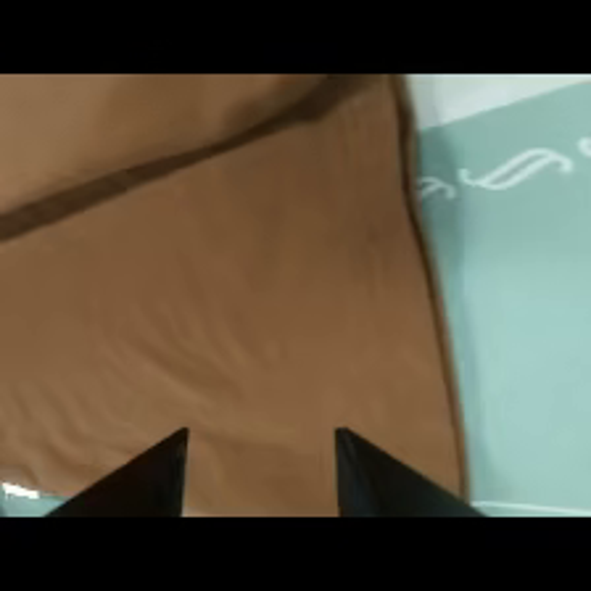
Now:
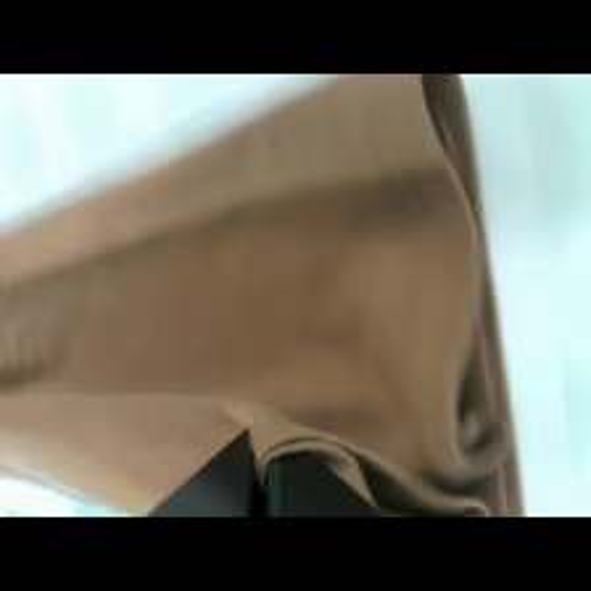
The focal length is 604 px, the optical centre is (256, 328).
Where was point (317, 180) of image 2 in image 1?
out of view
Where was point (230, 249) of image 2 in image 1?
out of view
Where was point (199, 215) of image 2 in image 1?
out of view
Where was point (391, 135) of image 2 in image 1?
out of view
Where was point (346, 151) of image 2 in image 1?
out of view
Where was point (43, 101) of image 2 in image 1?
out of view
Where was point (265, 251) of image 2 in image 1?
out of view
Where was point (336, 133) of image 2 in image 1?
out of view
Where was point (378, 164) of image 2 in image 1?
out of view
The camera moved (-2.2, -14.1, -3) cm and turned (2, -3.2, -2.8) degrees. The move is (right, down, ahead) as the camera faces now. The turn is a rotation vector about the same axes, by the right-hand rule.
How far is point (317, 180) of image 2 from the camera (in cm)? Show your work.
Match in image 1: out of view, so can't triangulate
Depth by eye: about 23.6 cm
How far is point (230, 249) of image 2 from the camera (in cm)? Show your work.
Match in image 1: out of view, so can't triangulate
Depth by eye: about 26.6 cm
